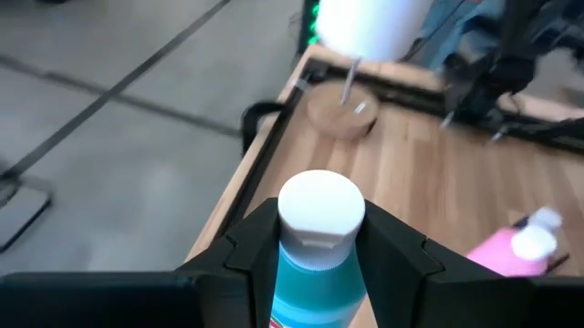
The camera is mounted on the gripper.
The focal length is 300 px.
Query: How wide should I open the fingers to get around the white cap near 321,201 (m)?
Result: around 0.024 m
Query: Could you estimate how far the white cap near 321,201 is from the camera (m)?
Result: around 0.094 m
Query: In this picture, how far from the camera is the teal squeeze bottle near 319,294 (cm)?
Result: around 10.0 cm
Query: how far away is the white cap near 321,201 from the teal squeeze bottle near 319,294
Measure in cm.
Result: around 3.3 cm
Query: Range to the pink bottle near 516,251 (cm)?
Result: around 28.3 cm
